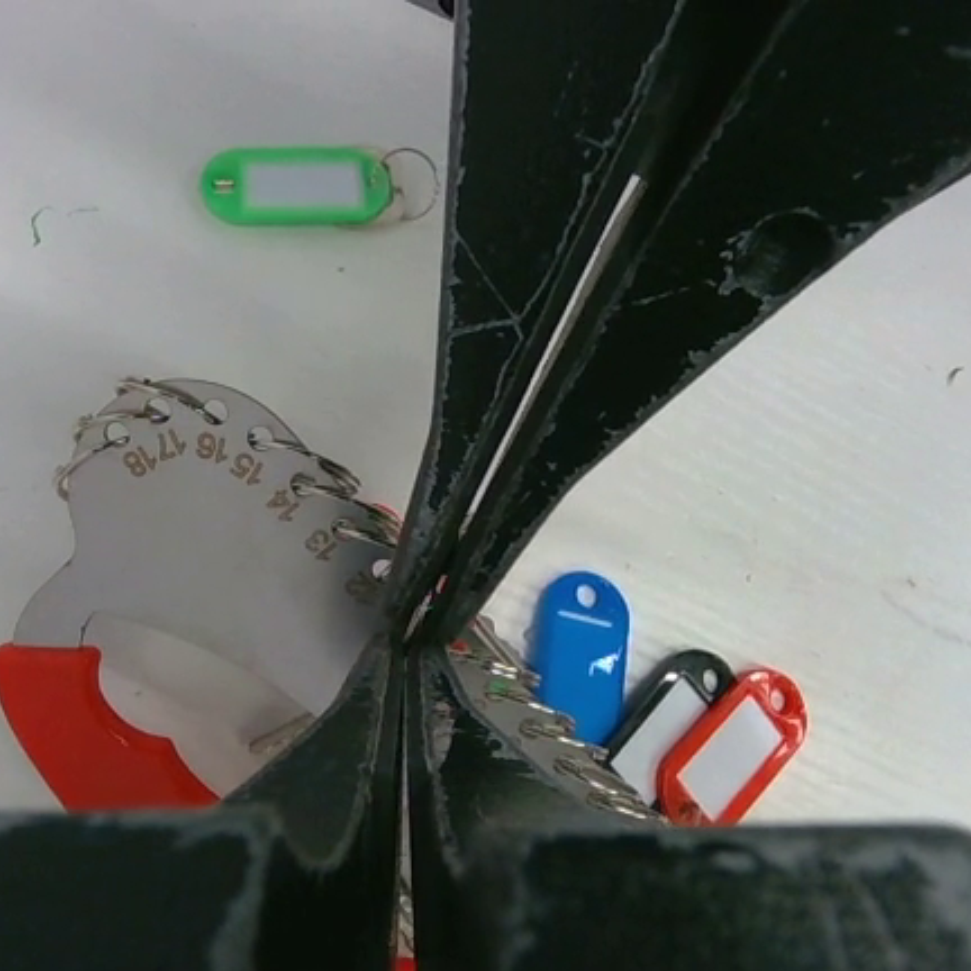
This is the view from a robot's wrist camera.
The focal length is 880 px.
> If the right side of the image is trimmed away right up to the gripper, is the blue tag @ x=581, y=616 removed?
yes
> In the camera image, which way should you move to go from the green tag @ x=273, y=185 toward the blue tag @ x=581, y=616, left or right?
right
> Rotate this image 180 degrees: would the green tag @ x=273, y=185 then appear lower than the blue tag @ x=581, y=616?
yes
